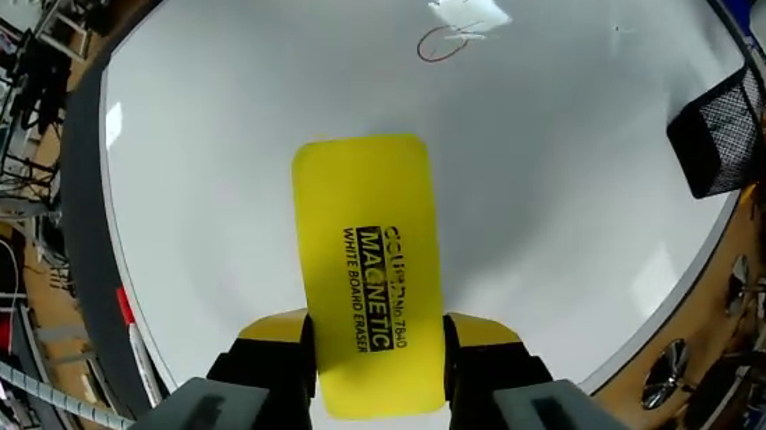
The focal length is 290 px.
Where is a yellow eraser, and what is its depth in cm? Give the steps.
Position in the image: (364, 196)
Endpoints: (304, 283), (438, 271)
Apparent size = √((438 − 304)² + (283 − 271)²) = 135 px
Real size ≈ 4.5 cm
Depth = focal length × real size ÷ apparent size = 290 × 4.5 ÷ 135 = 9.7 cm
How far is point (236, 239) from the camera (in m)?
0.183
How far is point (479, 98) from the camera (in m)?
0.179
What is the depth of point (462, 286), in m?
0.160
